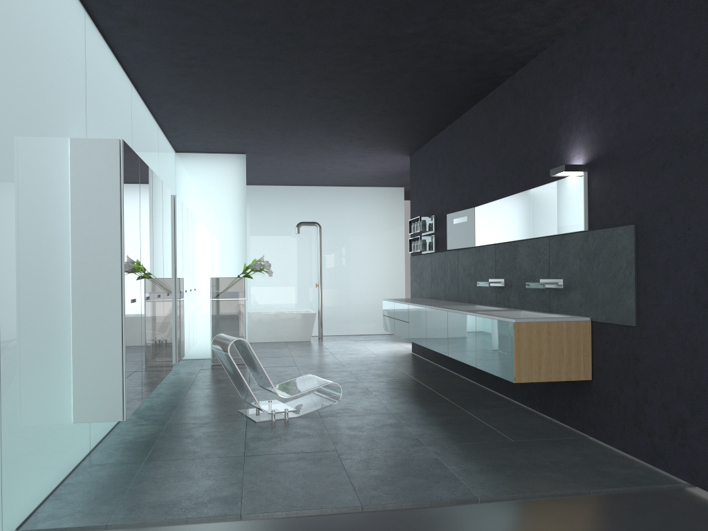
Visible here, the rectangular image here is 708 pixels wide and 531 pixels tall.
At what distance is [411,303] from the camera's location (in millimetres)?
8845

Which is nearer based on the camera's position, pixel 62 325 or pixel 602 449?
pixel 62 325

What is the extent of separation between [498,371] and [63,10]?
4701mm

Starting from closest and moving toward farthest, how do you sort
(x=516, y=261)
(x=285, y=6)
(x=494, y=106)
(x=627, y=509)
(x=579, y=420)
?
(x=627, y=509) < (x=285, y=6) < (x=579, y=420) < (x=516, y=261) < (x=494, y=106)

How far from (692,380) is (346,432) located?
297 cm

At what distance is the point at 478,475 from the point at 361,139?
6960 mm

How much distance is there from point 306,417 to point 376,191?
32.6 feet

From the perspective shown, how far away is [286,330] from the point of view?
14.1 m

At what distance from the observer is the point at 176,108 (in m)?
8.31

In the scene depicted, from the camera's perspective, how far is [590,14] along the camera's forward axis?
5447mm

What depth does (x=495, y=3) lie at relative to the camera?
5212mm

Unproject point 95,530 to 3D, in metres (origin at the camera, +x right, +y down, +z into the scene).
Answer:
(-1.54, 1.49, 3.64)

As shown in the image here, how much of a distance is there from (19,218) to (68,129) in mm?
1272

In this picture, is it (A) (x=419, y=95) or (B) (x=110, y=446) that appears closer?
(B) (x=110, y=446)

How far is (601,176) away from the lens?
17.4 feet

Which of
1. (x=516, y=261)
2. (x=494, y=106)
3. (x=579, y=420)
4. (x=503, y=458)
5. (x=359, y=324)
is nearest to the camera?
(x=503, y=458)

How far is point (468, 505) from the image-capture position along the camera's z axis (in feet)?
13.0

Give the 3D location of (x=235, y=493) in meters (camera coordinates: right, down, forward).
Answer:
(-0.81, 1.47, 4.19)

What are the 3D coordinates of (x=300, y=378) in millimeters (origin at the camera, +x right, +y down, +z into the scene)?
(-614, 1143, 7029)

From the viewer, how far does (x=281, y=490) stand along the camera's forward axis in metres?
4.23

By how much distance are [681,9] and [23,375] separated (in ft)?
16.4

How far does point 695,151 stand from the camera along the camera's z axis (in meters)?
4.18

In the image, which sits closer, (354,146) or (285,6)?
(285,6)
